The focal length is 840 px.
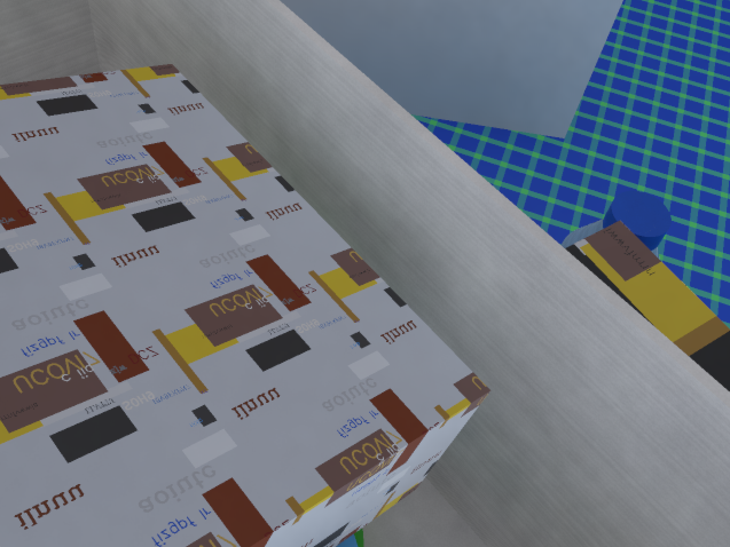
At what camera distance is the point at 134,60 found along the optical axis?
509 millimetres

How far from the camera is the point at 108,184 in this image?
290mm

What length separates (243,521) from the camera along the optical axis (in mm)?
219

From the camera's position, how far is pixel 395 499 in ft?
1.031

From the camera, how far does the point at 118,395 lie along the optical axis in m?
0.231

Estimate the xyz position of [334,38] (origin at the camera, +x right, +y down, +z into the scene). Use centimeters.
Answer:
(-2.2, -16.9, 59.7)

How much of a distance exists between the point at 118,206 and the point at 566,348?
169mm

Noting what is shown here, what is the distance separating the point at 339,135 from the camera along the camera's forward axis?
0.365 metres

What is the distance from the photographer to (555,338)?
315mm

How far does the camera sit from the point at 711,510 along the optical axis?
0.965 ft

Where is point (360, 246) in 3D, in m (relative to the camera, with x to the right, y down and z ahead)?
(-0.002, -0.013, 0.399)

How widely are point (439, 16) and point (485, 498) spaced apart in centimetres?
32.6

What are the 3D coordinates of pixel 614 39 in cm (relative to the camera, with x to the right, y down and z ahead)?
(21.9, -20.5, 73.4)

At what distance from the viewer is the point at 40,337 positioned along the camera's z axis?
0.772ft

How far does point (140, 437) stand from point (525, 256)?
0.152 meters
